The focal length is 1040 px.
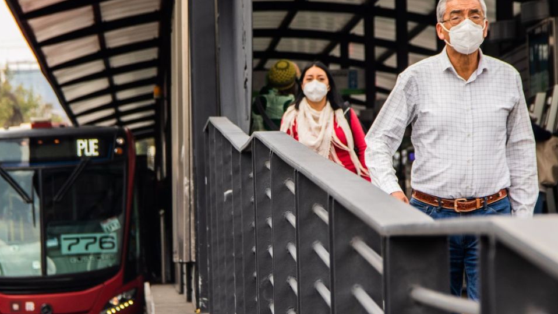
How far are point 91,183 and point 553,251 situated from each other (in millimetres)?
12786

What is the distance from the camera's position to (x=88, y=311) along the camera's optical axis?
43.1 ft

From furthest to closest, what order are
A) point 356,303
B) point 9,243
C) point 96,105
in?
1. point 96,105
2. point 9,243
3. point 356,303

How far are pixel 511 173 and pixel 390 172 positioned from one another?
20.5 inches

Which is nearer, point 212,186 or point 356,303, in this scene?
point 356,303

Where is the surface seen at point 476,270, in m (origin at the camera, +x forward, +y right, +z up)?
(4.32, 0.82, -0.47)

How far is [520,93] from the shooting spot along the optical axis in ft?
14.7

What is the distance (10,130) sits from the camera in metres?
13.7

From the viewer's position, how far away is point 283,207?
356 centimetres

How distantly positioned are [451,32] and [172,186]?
9.26 meters

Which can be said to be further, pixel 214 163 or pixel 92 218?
pixel 92 218

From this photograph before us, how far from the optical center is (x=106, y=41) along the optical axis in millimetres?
18262

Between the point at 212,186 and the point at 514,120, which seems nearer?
the point at 514,120

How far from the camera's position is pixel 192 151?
8.63 m

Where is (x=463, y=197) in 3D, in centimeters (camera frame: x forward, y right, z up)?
(436, 77, -17)

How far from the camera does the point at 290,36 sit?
2151 centimetres

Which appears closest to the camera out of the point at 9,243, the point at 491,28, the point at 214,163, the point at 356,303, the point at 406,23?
the point at 356,303

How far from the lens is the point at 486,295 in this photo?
4.41 ft

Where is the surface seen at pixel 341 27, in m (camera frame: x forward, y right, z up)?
(21.23, 1.27, 2.64)

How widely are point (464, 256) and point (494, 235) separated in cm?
296

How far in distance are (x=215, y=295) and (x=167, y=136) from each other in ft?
31.4

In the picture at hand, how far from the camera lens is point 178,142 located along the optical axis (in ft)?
32.8

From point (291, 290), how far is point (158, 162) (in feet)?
59.0
